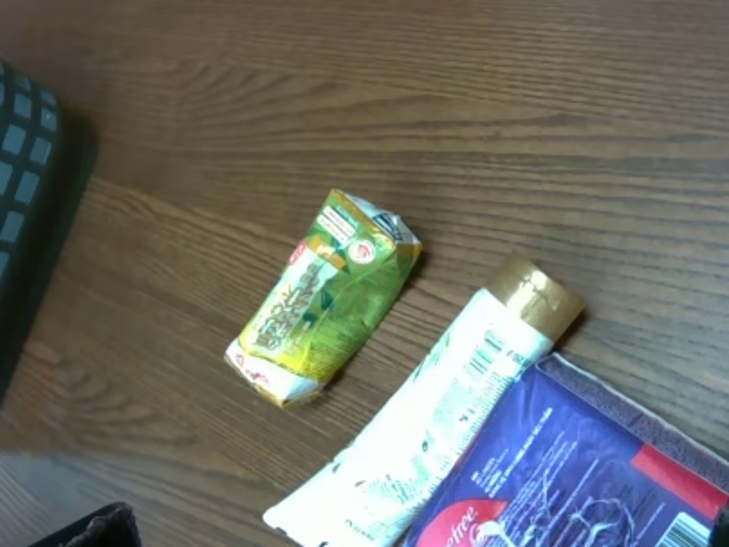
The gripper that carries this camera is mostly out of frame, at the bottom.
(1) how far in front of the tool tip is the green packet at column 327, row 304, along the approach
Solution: About 10.1 in.
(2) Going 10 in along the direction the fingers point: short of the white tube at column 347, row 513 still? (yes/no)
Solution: no
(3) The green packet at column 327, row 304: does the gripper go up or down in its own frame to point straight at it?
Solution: Go down.
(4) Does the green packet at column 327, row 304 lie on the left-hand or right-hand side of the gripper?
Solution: I'm going with left.
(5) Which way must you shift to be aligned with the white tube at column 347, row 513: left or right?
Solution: Pretty sure it's left.
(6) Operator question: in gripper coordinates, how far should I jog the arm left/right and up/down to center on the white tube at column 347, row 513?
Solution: The gripper should go 1.6 in to the left and 6.1 in down.
